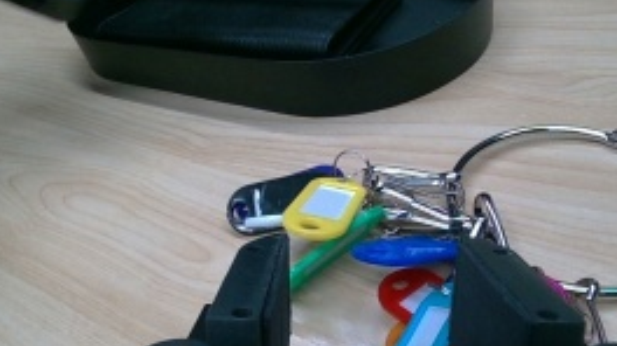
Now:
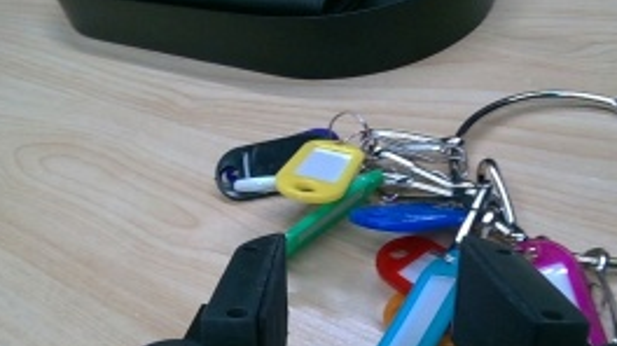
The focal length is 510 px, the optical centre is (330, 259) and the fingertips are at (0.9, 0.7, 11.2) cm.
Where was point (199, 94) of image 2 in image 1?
[212, 133]
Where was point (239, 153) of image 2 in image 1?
[249, 190]
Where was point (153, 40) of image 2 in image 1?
[167, 83]
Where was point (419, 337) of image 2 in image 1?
out of view
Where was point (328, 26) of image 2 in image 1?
[332, 68]
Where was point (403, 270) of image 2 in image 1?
[404, 300]
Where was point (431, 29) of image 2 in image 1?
[429, 68]
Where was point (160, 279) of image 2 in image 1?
[176, 311]
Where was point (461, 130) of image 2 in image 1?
[459, 165]
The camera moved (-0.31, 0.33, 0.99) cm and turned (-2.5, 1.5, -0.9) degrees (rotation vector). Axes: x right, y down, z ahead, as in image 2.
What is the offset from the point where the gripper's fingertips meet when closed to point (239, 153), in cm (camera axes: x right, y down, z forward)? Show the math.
Same point in image 1: (249, 190)
Lens distortion: small, but there's too little parallax to triangulate reliably
Depth by eye: about 19.7 cm
Right of the camera = (x - centre x) * depth / focal length = (239 - 330) * 19.7 / 510 = -3.5 cm
Down from the camera = (y - centre y) * depth / focal length = (153 - 259) * 19.7 / 510 = -4.1 cm
From the fingertips = (right, down, depth) - fingertips = (-3.5, -4.1, 19.7) - (0.9, 0.7, 11.2) = (-4.4, -4.8, 8.5) cm
Between the fingers? no
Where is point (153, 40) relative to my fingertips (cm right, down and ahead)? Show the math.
Same point in image 1: (167, 83)
Lens distortion: small, but there's too little parallax to triangulate reliably
Depth by eye: about 28.0 cm
Right of the camera = (x - centre x) * depth / focal length = (153 - 330) * 28.0 / 510 = -9.7 cm
Down from the camera = (y - centre y) * depth / focal length = (40 - 259) * 28.0 / 510 = -12.0 cm
From the fingertips = (right, down, depth) - fingertips = (-9.7, -12.0, 28.0) - (0.9, 0.7, 11.2) = (-10.6, -12.7, 16.8) cm
Between the fingers? no
